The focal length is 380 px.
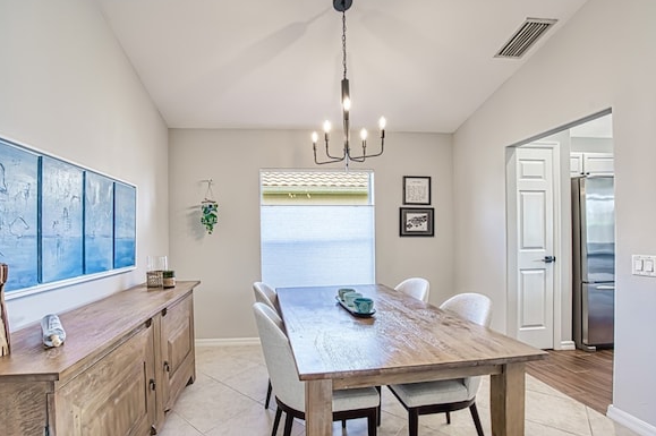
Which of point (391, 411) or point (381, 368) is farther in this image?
point (391, 411)

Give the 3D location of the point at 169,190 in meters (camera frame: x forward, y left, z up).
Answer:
(4.23, 1.76, 0.30)

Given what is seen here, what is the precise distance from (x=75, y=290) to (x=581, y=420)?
328 centimetres

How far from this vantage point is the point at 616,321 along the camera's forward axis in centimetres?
250

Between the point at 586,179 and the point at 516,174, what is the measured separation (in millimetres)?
831

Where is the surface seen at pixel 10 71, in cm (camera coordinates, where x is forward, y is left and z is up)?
(170, 141, 65)

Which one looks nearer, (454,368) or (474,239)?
(454,368)

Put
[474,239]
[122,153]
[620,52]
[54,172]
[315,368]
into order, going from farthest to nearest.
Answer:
[474,239] > [122,153] > [620,52] > [54,172] > [315,368]

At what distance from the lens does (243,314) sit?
169 inches

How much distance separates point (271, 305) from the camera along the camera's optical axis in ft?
8.84

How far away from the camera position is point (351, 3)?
8.92 feet

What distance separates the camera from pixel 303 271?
4.46 metres

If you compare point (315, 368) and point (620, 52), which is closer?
point (315, 368)

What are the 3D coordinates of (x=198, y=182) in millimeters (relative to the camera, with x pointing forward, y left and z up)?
(4297, 1460, 395)

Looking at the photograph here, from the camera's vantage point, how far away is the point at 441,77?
363 centimetres

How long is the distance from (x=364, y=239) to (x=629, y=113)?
278cm

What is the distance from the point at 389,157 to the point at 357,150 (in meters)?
0.42

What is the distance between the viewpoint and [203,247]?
168 inches

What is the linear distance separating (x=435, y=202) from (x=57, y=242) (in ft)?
12.6

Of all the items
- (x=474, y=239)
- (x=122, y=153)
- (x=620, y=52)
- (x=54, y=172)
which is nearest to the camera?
(x=54, y=172)

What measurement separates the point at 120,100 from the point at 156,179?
40.6 inches

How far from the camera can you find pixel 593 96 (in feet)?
8.84

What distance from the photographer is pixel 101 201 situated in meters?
2.53
